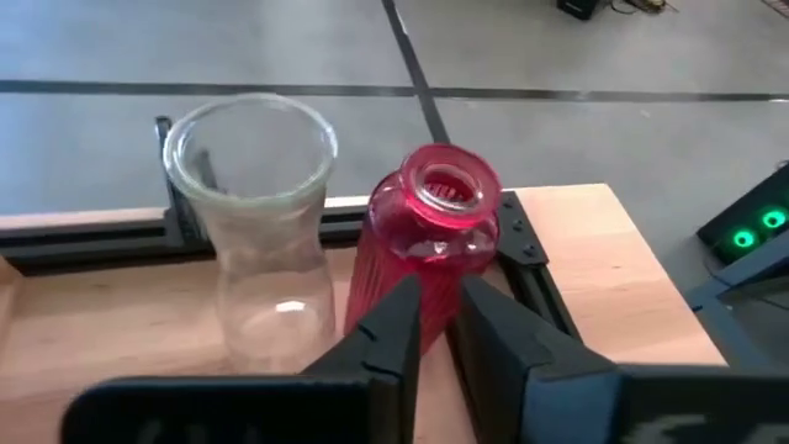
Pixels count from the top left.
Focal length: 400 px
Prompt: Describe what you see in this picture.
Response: A clear glass vase and a red ribbed glass bottle or vase stand on a light wooden surface with black metal rails, with dark gripper fingers in front and a grey floor behind.

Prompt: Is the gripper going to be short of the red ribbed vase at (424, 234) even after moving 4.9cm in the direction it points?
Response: nope

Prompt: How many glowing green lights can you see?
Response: There are two glowing green lights.

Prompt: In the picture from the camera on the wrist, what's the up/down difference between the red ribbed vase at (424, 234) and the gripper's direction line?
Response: 0.5cm up

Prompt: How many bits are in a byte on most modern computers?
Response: Eight bits

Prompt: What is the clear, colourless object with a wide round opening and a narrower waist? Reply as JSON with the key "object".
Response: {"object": "glass vase"}

